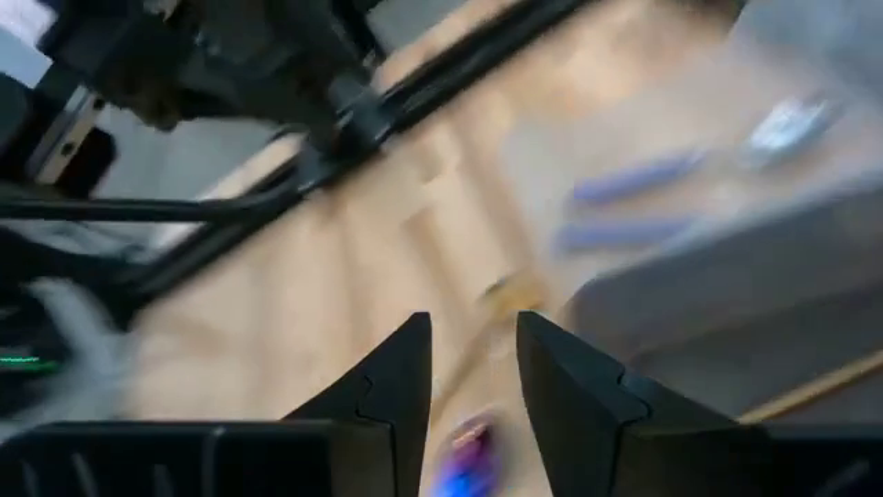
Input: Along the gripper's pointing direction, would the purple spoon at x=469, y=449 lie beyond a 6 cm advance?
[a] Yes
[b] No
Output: [a] Yes
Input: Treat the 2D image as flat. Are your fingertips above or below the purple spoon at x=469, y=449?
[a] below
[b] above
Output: [b] above
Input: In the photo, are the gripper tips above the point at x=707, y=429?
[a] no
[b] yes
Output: [b] yes
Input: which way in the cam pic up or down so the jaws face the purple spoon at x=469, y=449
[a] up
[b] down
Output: [b] down
